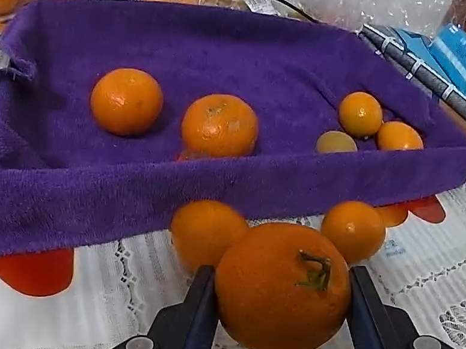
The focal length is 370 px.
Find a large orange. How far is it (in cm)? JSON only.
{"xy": [282, 306], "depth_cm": 9.9}
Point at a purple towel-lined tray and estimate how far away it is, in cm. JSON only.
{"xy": [198, 184], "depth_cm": 15.3}
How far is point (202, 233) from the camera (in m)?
0.142
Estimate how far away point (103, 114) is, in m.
0.178
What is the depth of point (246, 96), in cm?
27.0
